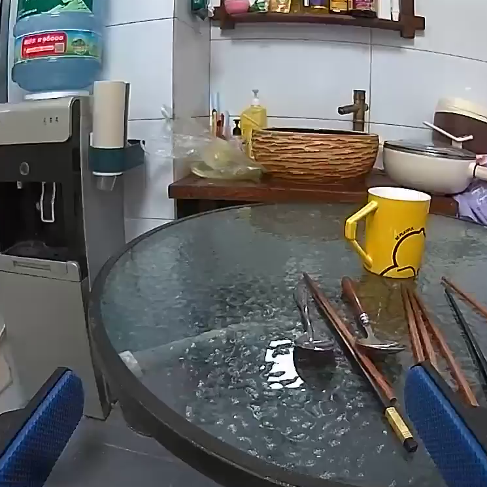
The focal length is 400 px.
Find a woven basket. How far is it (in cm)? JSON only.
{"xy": [291, 152], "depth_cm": 105.6}
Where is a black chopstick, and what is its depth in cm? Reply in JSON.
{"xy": [472, 344], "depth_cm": 34.0}
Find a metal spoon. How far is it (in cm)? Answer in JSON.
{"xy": [312, 344], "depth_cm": 35.4}
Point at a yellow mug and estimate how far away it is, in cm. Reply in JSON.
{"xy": [396, 211], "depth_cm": 47.2}
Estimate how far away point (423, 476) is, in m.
0.205
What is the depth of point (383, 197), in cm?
47.8
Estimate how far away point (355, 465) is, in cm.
22.0
